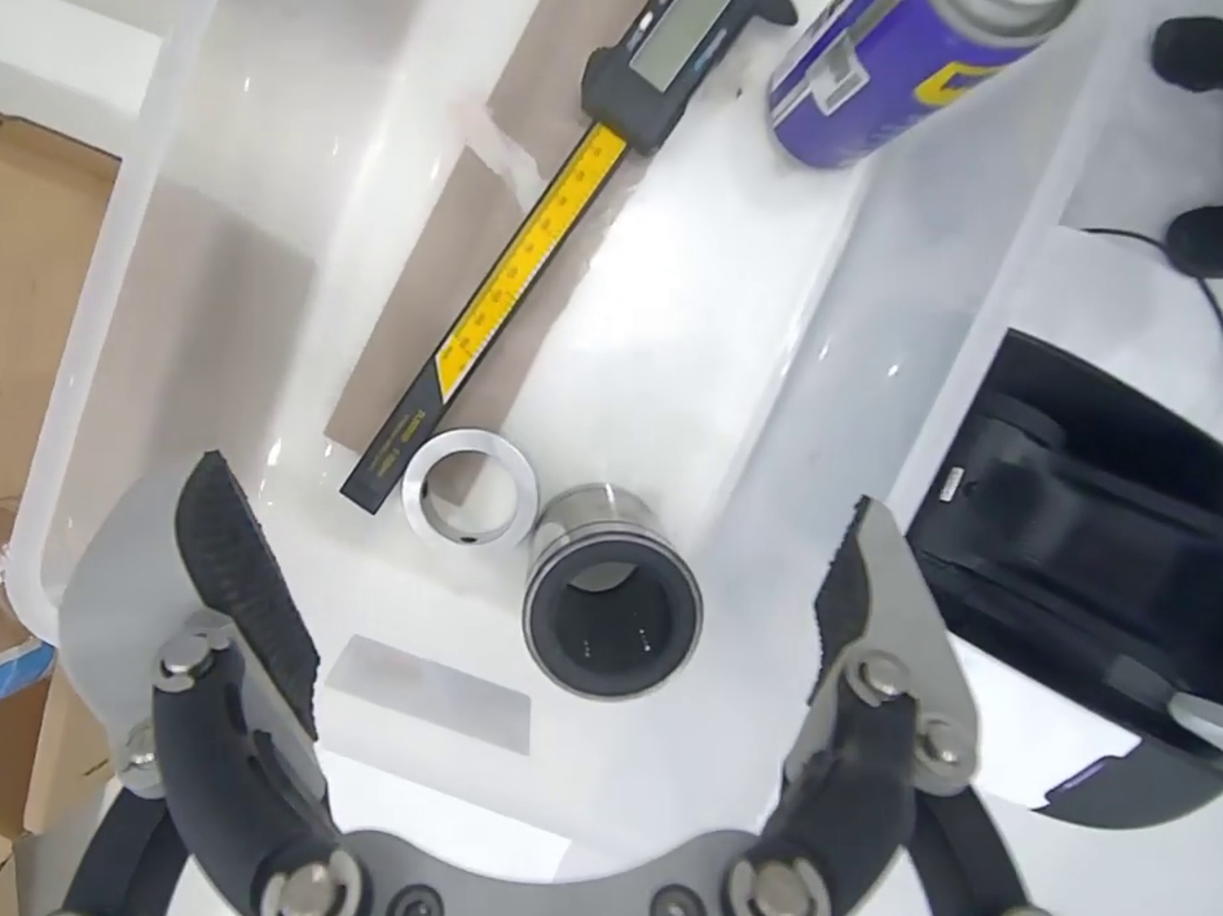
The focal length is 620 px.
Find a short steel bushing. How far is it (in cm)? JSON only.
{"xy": [612, 606], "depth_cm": 19.7}
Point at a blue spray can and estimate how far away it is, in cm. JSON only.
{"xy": [923, 23], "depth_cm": 13.3}
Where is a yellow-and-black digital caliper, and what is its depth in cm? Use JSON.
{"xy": [558, 218], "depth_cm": 21.5}
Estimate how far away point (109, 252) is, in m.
0.132
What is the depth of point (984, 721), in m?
0.663
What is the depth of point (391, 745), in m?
0.161
